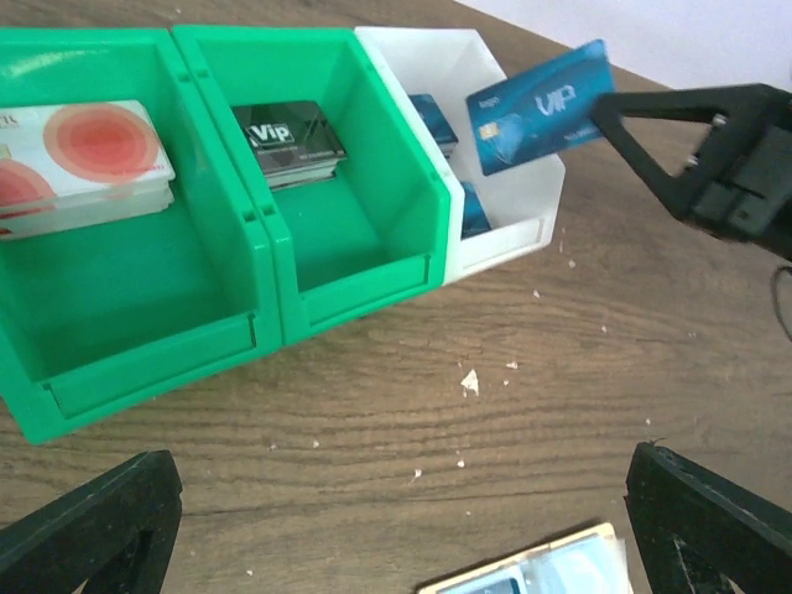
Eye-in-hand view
If this photo were printed on thin paper and viewed from the back against a light, which side would the card at [529, 116] be on, right or left?
=> Left.
If the gripper pulled the card at [529, 116] sideways toward itself, which way would the card at [529, 116] slide, right or left, from the camera's view?
=> Left.
